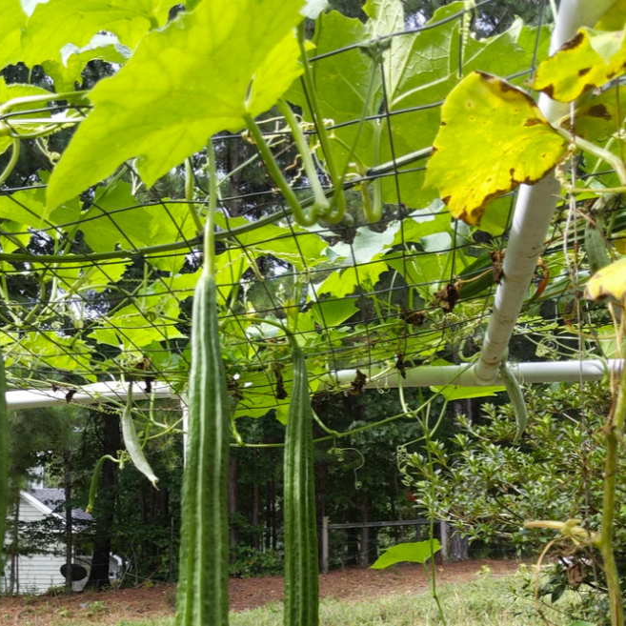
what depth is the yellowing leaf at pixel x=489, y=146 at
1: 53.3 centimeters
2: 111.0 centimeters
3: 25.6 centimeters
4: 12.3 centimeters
2
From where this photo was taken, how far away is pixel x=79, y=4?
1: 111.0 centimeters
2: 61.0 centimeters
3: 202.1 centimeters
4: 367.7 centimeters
1
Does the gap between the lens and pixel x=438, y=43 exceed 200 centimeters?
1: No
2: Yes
1
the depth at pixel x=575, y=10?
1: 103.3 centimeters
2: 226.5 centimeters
1
